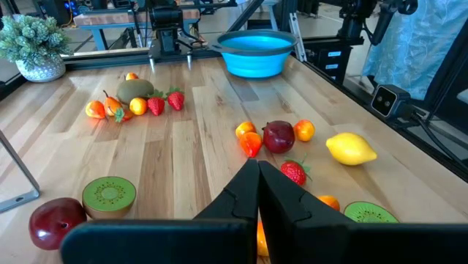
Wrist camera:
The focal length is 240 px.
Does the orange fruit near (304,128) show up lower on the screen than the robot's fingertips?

No.

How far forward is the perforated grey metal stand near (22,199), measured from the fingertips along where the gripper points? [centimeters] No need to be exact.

The perforated grey metal stand near (22,199) is 15 cm ahead.

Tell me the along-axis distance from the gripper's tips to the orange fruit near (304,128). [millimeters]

Approximately 250 mm.

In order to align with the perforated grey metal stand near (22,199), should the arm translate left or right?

Looks like left.

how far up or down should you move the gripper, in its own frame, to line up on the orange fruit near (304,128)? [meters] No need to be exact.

The TCP, moving up or down in the gripper's frame to center on the orange fruit near (304,128), needs to go 0.06 m down.

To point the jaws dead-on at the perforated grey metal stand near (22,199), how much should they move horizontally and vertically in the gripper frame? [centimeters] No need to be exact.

To center the perforated grey metal stand near (22,199) on the tool axis, the gripper moves 28 cm left and 12 cm down.

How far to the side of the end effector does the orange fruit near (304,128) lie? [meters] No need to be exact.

My estimate is 0.10 m right.

